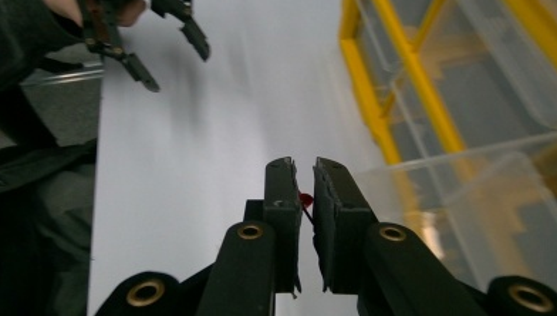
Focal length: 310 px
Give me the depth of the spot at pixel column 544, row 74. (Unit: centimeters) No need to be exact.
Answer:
14 cm.
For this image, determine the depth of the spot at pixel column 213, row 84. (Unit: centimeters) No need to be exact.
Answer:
40 cm.
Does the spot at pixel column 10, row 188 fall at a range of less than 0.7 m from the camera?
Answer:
Yes.
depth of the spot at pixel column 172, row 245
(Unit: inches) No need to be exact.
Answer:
12 in.
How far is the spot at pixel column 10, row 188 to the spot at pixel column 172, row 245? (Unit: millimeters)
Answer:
247 mm.
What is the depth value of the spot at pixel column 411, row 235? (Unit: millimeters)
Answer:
69 mm.
